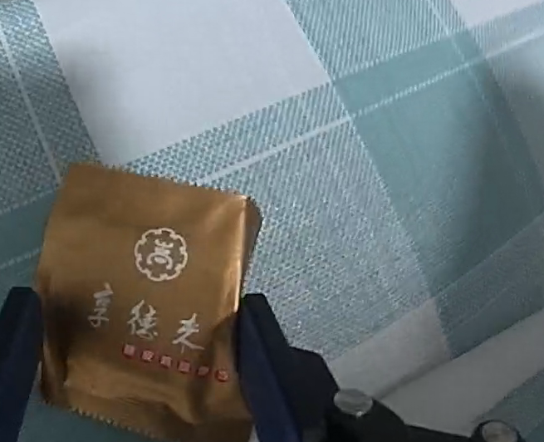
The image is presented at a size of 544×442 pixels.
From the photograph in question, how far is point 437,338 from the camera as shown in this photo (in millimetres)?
149

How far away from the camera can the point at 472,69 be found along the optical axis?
0.170 m

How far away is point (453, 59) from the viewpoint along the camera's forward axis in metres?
0.168

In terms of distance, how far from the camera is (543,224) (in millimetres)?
171

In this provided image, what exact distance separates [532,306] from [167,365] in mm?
130

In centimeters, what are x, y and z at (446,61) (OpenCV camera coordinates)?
(6.4, -5.3, 16.6)

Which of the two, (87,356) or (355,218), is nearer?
(87,356)

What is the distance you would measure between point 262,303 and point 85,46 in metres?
0.082

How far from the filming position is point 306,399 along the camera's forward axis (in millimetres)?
85

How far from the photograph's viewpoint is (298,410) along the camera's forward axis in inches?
3.23

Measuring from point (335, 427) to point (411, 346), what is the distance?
2.82 inches

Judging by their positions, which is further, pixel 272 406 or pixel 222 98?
pixel 222 98

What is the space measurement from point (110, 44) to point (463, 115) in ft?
0.382

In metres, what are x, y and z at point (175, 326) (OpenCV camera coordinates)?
(-0.020, 0.023, 0.108)

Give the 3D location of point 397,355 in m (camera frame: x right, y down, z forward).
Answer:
(0.038, 0.039, 0.143)

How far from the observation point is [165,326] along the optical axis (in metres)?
0.108

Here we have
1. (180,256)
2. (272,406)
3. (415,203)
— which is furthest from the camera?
(415,203)

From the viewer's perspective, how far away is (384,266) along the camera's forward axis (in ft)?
0.478

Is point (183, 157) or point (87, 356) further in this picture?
point (183, 157)

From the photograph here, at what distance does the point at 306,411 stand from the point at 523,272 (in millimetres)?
118

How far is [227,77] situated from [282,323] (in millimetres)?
68

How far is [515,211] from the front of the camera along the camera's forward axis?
0.547 ft

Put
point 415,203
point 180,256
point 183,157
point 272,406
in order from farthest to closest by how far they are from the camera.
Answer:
point 415,203, point 183,157, point 180,256, point 272,406
